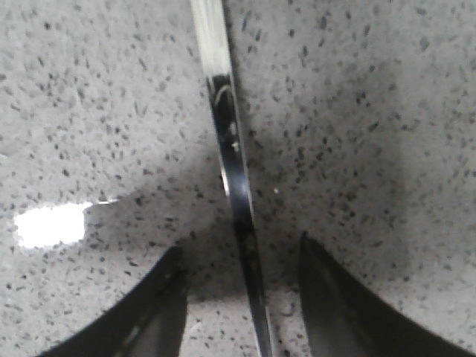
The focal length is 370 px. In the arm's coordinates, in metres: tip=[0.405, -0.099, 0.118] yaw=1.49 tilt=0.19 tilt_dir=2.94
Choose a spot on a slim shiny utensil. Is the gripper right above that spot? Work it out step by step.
Slim shiny utensil: pixel (209, 18)
Going straight down, the gripper lands at: (244, 261)
Gap right in the image ≈ -0.008 m
Gap up in the image ≈ 0.077 m
Image right, in the arm's axes = (cos(yaw), sin(yaw)) = (cos(1.49), sin(1.49)) = (0.081, 0.997)
Image up, in the arm's axes = (-sin(yaw), cos(yaw)) = (-0.997, 0.081)
Move = gap right × image right + gap up × image up = -0.008 × (0.081, 0.997) + 0.077 × (-0.997, 0.081) = (-0.077, -0.002) m
New position = tip + move = (0.405, -0.099) + (-0.077, -0.002) = (0.328, -0.101) m
Length of the move = √((-0.077)² + (-0.002)²) = 0.077 m
Lined up (within 0.02 m)? 0.077 ≥ 0.02, so no
